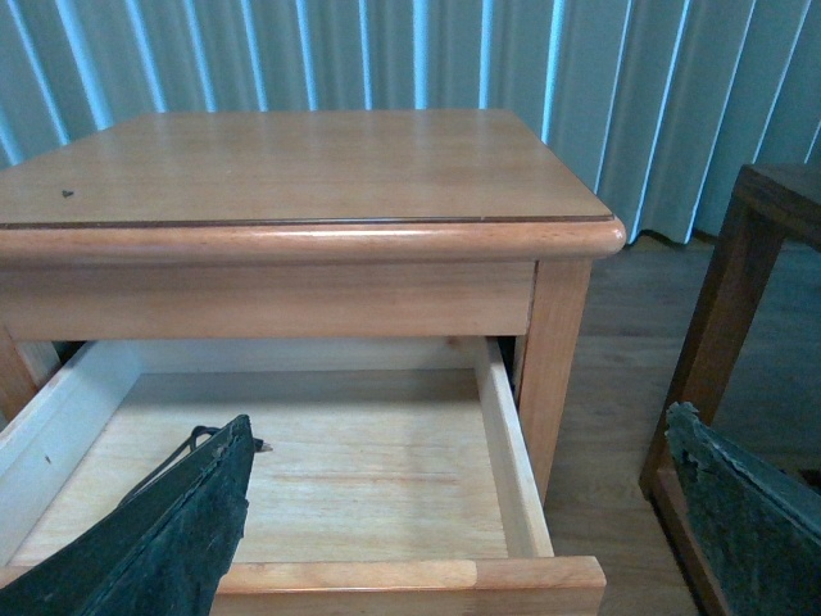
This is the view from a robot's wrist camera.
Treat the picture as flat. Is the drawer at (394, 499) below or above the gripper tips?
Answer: below
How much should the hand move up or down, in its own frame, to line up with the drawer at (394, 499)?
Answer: 9.3 inches down
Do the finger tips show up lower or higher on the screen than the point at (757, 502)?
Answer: higher
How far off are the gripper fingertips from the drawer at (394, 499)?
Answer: 11.7 inches
